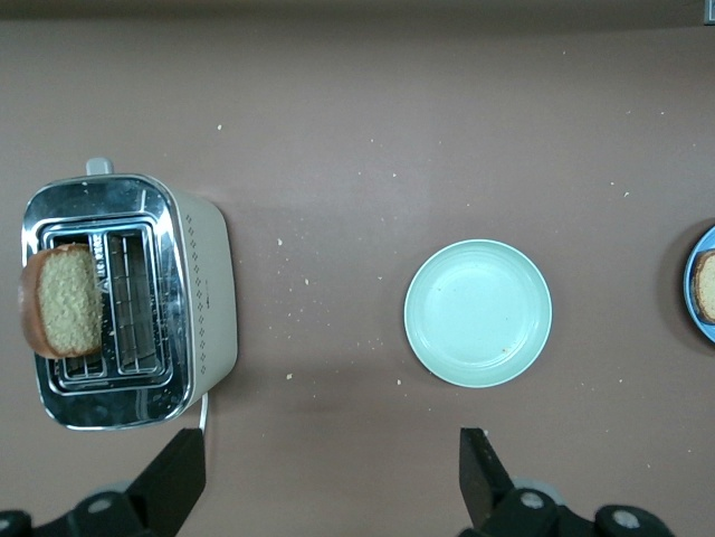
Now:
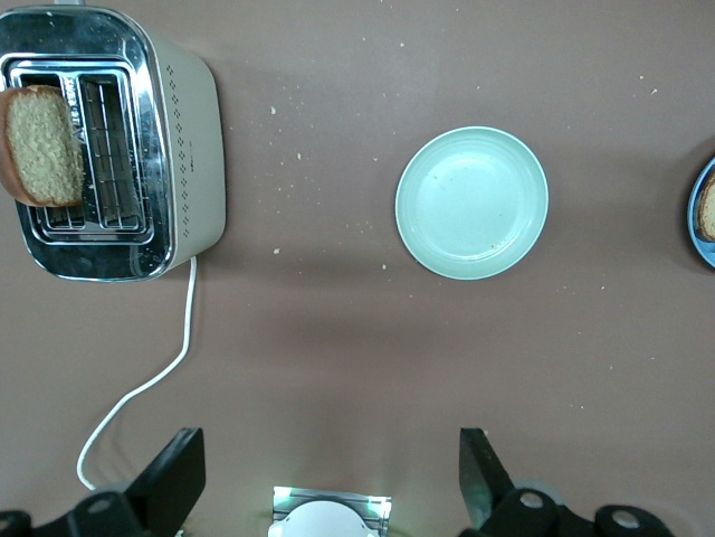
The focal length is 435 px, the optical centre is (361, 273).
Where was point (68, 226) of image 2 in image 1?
[84, 374]
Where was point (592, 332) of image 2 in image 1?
[621, 429]
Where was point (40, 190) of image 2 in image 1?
[62, 342]
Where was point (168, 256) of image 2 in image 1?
[186, 396]
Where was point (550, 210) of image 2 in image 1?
[554, 310]
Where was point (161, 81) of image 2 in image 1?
[182, 229]
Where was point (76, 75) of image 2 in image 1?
[104, 232]
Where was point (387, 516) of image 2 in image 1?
out of view
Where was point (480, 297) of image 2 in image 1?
[500, 403]
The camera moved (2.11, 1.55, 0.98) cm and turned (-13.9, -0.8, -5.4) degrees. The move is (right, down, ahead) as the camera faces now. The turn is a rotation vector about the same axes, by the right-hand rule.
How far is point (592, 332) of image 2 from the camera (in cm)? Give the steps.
In image 1: (621, 429)
Lens distortion: small
With the camera's turn undone = (621, 429) rotated by (13.9, 0.8, 5.4) degrees = (603, 341)
Disparity in x = 603 - 592 = 11 px
Pixels from centre = 603 - 361 = 242 px
Depth = (focal length × move right - pixels from centre × move ahead) / disparity = (435 × 2.11 - 242 × 0.98) / 11 = (917.85 - 237.16) / 11 = 680.69 / 11 = 61.9 cm
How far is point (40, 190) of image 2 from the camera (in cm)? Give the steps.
In image 1: (62, 342)
Lens distortion: small
With the camera's turn undone = (62, 342) rotated by (13.9, 0.8, 5.4) degrees = (71, 208)
Disparity in x = 71 - 40 = 31 px
Pixels from centre = 71 - 361 = -290 px
Depth = (focal length × move right - pixels from centre × move ahead) / disparity = (435 × 2.11 - (-290) × 0.98) / 31 = (917.85 - (-284.2)) / 31 = 1202.05 / 31 = 38.8 cm
